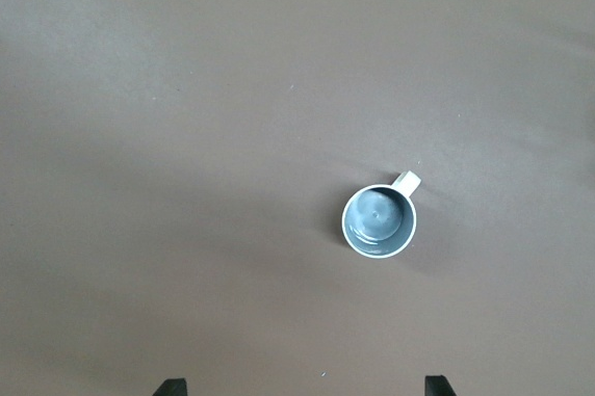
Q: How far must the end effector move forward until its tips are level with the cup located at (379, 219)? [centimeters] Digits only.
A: 37.5
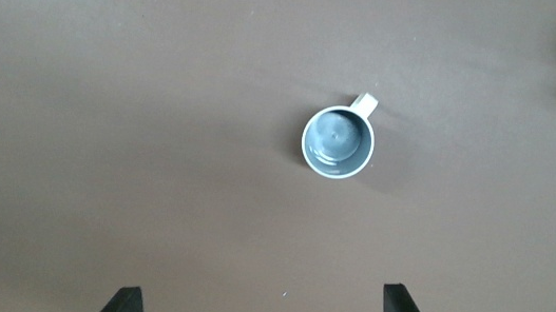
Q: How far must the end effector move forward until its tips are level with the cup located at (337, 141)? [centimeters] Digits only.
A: 39.4
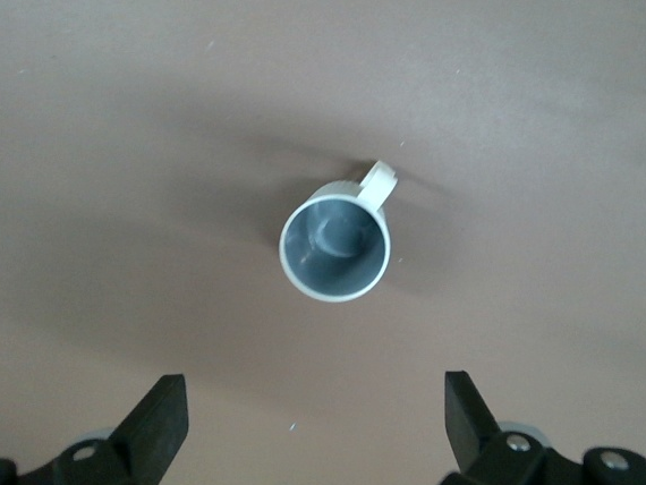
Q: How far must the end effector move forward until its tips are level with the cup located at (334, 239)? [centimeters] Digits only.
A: 26.5
